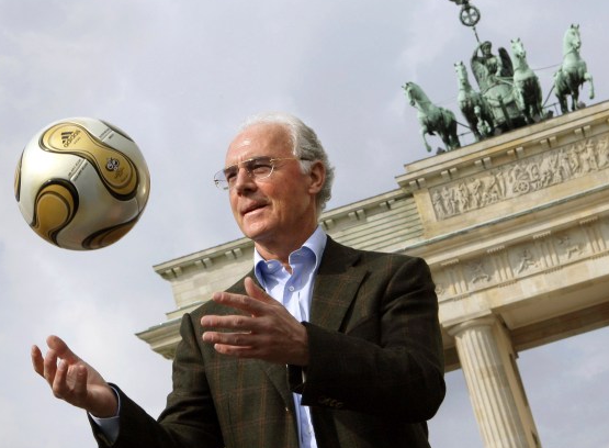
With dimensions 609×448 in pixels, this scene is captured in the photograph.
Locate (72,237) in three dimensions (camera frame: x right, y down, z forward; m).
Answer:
(-0.97, 0.06, 5.10)

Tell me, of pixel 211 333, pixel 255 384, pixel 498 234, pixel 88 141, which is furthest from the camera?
pixel 498 234

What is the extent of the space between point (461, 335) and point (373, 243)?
12.8 feet

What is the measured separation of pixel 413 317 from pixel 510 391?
28444 millimetres

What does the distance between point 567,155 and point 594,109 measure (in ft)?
4.78

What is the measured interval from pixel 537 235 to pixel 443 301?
306 cm

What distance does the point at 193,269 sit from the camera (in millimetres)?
36197

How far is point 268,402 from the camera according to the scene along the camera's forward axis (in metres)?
4.32

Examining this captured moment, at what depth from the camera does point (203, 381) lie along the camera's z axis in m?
4.62

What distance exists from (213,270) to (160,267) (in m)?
1.65

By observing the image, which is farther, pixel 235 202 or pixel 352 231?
pixel 352 231

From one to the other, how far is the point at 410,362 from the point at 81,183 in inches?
71.4

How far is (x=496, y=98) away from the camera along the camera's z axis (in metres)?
35.9

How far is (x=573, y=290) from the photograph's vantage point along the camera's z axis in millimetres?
32329

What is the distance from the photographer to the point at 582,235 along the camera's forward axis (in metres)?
32.3

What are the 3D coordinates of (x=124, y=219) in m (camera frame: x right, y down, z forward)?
(-0.77, -0.02, 5.19)

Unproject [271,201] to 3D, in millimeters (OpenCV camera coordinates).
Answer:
(-124, -85, 4573)

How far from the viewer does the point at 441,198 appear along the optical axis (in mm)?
34472

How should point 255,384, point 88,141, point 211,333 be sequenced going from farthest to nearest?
1. point 88,141
2. point 255,384
3. point 211,333

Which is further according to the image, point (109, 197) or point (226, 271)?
point (226, 271)

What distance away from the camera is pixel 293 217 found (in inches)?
182

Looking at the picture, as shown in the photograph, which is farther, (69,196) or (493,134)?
(493,134)

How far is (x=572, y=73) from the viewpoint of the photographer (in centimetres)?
3515
